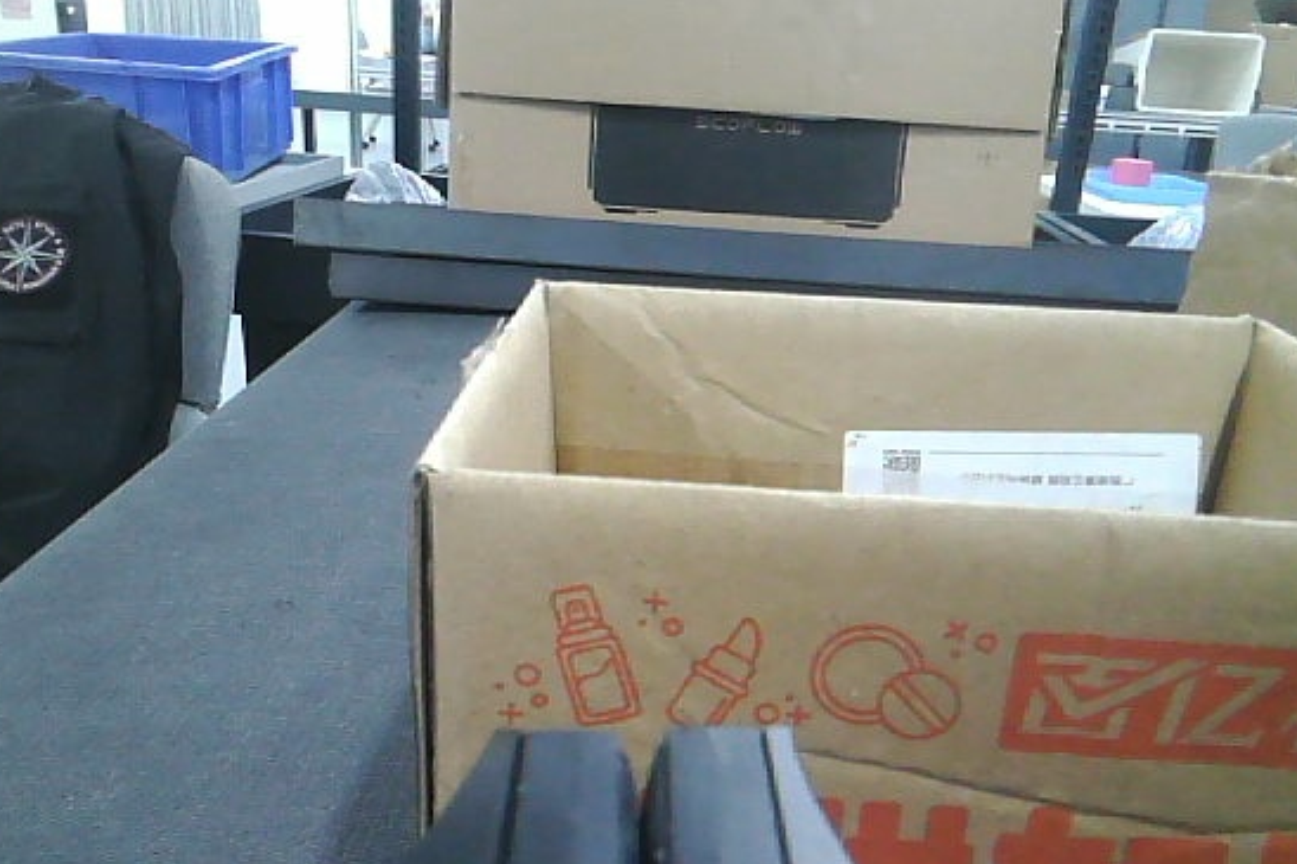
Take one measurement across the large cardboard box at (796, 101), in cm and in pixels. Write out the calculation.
Real size ≈ 46.0 cm
Opposite edges: (450, 101), (1052, 101)
Apparent size = 1052 − 450 = 602 px
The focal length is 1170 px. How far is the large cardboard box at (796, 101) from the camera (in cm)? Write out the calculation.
Depth = focal length × real size / apparent size = 1170 × 46.0 / 602 = 89.4 cm
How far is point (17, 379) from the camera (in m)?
0.978
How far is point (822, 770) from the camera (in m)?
0.213
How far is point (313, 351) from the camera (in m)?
0.864
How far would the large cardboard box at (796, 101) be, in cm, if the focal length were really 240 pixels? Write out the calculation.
Depth = focal length × real size / apparent size = 240 × 46.0 / 602 = 18.3 cm
